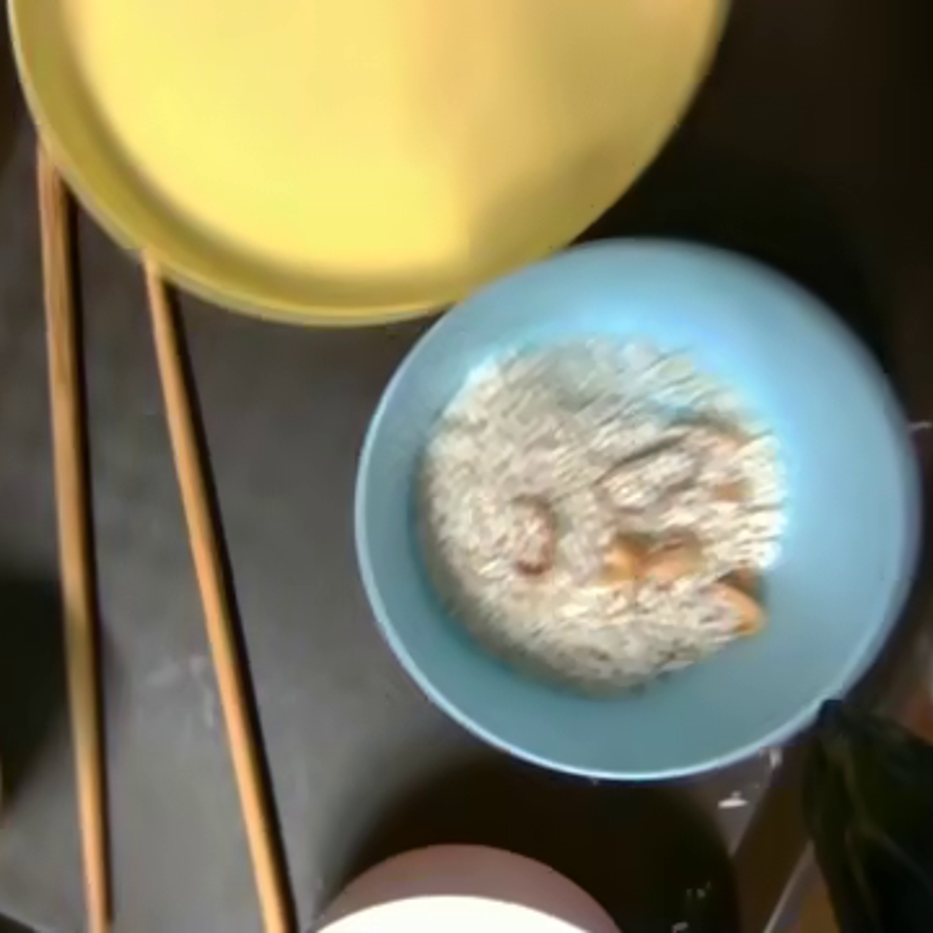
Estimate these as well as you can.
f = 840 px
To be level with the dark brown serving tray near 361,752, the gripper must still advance 116 mm.
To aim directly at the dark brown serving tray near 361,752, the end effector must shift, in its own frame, down.
